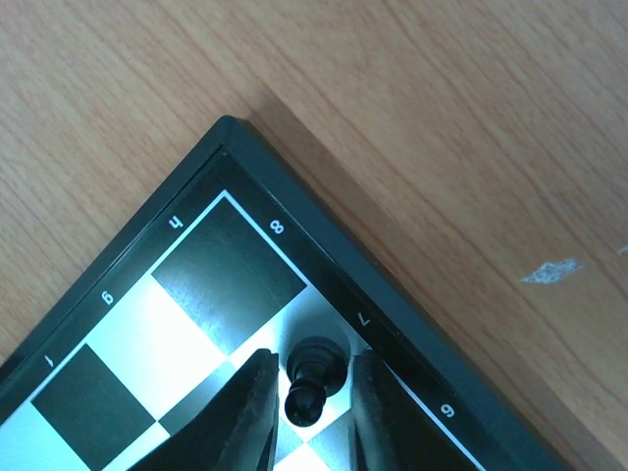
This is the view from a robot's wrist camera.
| the spot at 240,173 distance from lens | 9.8cm |
| the spot at 349,435 depth value | 10.1cm |
| depth at the spot at 421,147 | 10.4cm |
| the spot at 245,319 camera range | 10.3cm |
